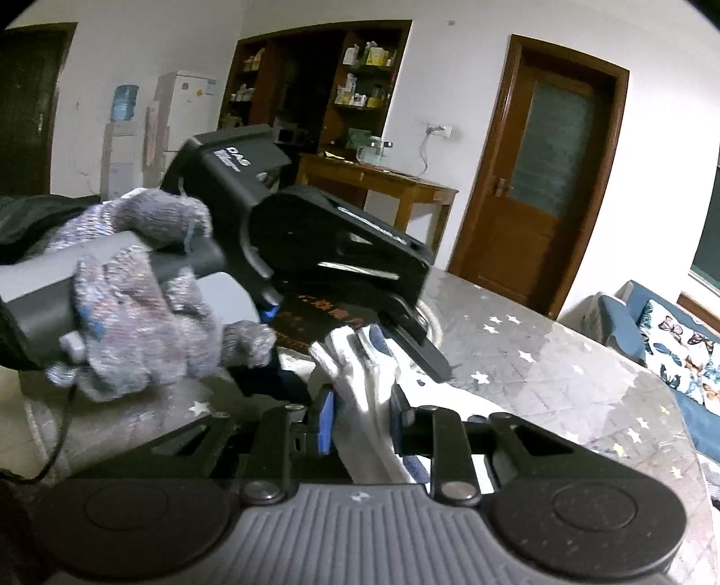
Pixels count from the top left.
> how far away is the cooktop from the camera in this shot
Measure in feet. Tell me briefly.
This photo doesn't show any cooktop.
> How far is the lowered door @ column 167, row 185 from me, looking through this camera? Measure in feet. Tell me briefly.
The camera can't see the lowered door from here.
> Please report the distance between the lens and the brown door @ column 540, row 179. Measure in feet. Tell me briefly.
Roughly 6.7 ft.
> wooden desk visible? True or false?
True
